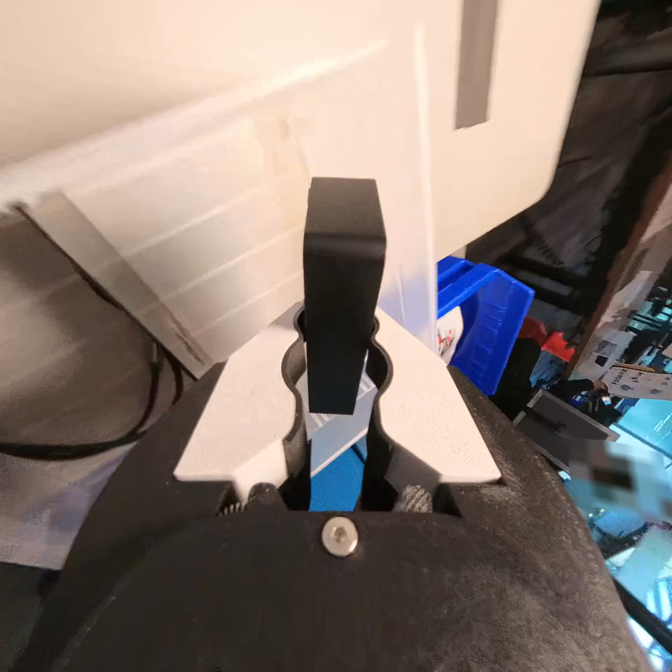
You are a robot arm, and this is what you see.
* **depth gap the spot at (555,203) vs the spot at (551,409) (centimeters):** 88
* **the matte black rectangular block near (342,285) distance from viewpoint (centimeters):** 9
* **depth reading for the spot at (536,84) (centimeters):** 28
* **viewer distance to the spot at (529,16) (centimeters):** 24
